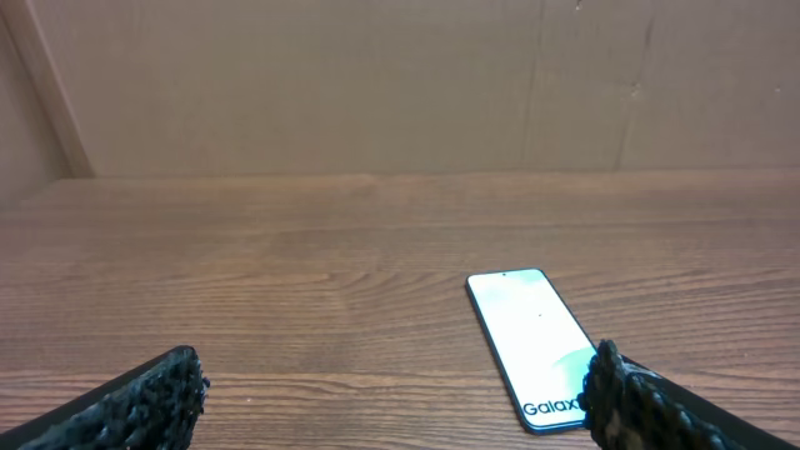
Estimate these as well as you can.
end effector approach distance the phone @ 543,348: 16.5 cm
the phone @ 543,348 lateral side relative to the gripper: Right
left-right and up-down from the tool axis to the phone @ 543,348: 10.8 cm right and 14.6 cm down
